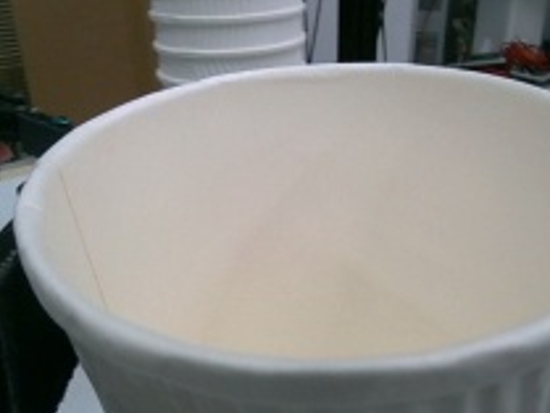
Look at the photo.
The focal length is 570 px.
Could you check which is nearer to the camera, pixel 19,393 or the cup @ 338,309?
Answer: Pixel 19,393.
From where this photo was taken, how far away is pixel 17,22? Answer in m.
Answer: 1.759 m.
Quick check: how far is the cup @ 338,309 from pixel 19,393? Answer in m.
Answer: 0.064 m.
